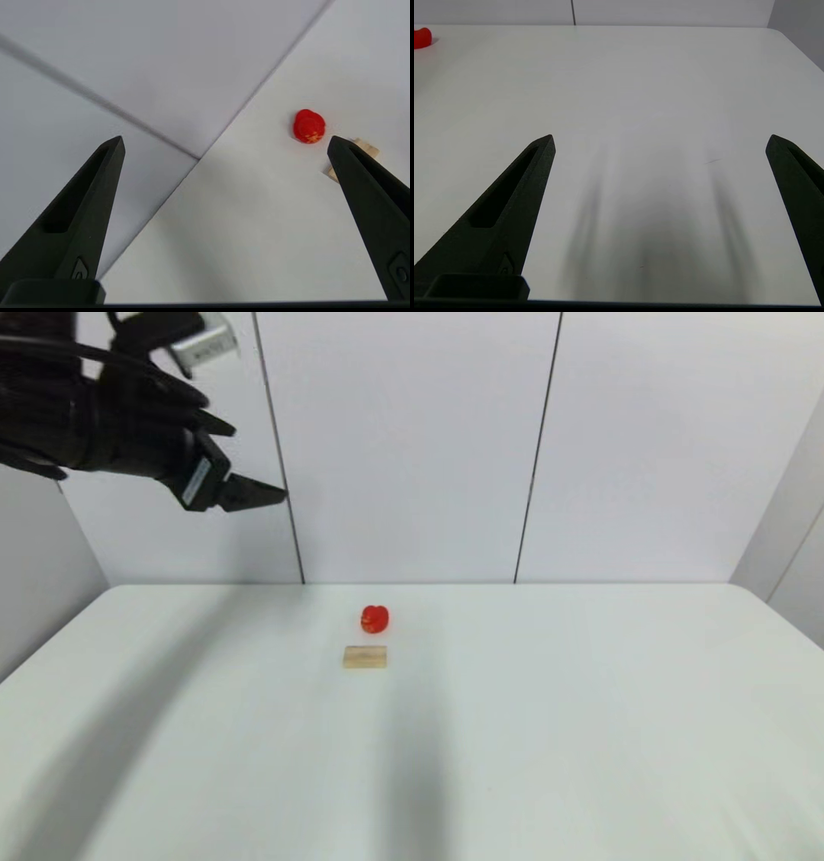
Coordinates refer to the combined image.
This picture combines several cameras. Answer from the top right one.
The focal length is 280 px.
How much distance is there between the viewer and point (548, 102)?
1.188 ft

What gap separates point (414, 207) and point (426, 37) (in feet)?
1.20

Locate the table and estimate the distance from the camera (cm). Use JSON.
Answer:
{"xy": [633, 85], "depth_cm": 38.9}

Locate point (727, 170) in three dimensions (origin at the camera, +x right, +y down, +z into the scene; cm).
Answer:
(10.9, 1.7, 26.9)

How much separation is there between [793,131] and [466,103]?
0.40 metres

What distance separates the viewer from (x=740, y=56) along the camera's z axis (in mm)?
448

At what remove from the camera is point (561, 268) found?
20.9 centimetres

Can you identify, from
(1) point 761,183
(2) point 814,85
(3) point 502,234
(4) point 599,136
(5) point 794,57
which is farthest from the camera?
(5) point 794,57

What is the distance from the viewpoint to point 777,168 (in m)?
0.12

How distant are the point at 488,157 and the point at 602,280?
6.92 inches

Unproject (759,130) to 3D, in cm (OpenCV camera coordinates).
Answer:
(16.3, -2.7, 31.2)

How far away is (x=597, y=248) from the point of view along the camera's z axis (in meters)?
0.22

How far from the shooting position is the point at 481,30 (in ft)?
1.77

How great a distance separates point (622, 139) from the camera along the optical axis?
0.31 metres

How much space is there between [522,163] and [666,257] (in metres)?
0.14

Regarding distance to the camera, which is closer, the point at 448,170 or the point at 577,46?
the point at 448,170

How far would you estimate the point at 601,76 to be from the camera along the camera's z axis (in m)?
0.41

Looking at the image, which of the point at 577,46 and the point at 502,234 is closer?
the point at 502,234
